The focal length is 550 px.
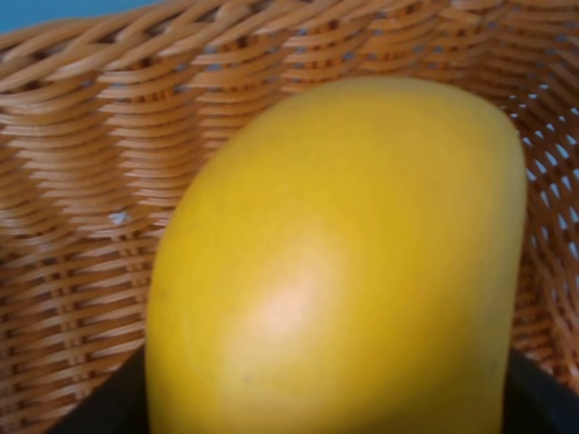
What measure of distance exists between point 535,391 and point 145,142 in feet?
0.378

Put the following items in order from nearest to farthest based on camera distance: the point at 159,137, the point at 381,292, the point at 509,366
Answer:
1. the point at 381,292
2. the point at 509,366
3. the point at 159,137

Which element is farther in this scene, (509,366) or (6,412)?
(6,412)

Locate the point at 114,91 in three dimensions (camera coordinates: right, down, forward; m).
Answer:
(-0.045, -0.032, 0.137)

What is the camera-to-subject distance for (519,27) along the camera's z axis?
0.168m

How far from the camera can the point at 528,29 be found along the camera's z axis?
0.554 ft

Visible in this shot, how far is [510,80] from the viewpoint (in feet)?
0.616

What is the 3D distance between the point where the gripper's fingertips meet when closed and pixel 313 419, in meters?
0.052

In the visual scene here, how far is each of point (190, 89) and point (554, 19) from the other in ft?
0.367

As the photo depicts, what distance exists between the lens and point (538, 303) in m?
0.211

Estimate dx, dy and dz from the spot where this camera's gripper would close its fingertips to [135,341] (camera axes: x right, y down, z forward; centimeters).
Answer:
(-5.6, 1.0, 5.9)

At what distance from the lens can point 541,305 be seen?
210 mm

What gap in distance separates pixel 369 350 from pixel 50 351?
0.464 feet

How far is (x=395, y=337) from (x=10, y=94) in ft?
0.347

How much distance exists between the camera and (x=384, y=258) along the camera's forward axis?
2.83 inches

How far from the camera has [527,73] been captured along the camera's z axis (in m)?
0.186

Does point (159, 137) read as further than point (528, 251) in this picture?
No

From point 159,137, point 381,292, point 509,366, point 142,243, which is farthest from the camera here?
point 142,243

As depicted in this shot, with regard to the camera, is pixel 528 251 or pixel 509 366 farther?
pixel 528 251

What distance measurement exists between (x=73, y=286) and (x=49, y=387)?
0.033 m

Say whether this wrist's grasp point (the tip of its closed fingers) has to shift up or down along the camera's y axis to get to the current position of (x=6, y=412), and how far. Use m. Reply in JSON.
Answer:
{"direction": "down", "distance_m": 0.030}

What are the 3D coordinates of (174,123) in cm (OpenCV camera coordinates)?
(-3.4, -2.7, 15.4)

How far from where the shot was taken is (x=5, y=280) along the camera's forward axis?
180 mm

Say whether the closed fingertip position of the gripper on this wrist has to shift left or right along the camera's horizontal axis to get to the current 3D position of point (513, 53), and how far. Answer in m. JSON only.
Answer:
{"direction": "right", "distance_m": 0.066}

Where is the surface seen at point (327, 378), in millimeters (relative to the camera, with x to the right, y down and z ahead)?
(4, 20, 71)

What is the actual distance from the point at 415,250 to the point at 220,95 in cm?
9.3

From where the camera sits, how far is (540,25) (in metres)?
0.169
